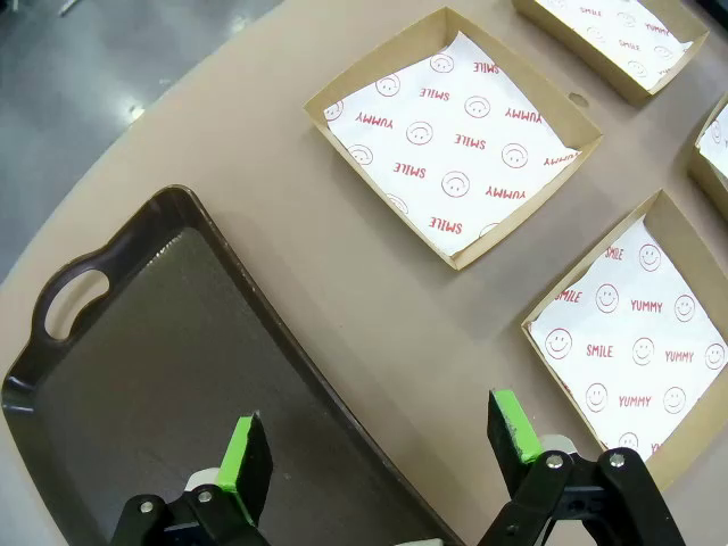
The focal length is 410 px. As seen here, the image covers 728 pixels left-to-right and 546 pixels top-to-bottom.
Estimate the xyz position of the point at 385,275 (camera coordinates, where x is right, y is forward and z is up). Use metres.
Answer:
(0.014, 0.252, 0.002)

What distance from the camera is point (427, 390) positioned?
9.33 inches

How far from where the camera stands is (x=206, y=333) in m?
0.259

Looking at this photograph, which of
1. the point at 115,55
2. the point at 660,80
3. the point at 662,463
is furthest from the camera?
the point at 115,55

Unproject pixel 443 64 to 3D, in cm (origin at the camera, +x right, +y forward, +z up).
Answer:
(5.8, 26.7, 15.5)

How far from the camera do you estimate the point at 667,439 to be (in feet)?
0.677

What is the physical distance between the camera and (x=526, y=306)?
23.6 cm

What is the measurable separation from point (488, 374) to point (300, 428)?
0.118m

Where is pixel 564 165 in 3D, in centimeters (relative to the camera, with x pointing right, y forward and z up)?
(13.5, 24.5, 7.5)

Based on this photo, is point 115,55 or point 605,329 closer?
point 605,329

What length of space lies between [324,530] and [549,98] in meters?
0.319

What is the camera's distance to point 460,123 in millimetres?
260

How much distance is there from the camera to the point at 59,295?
0.284 metres

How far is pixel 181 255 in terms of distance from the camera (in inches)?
10.70

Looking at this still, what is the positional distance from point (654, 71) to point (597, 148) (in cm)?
11.0

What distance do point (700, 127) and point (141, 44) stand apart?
160.5cm

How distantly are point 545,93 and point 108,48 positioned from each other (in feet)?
5.496

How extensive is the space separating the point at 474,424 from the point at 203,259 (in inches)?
8.14

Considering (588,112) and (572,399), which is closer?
(572,399)

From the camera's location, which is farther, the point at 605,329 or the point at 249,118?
the point at 249,118

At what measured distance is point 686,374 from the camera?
211 millimetres

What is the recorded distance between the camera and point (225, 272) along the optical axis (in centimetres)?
26.4

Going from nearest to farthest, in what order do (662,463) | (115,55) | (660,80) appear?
(662,463)
(660,80)
(115,55)
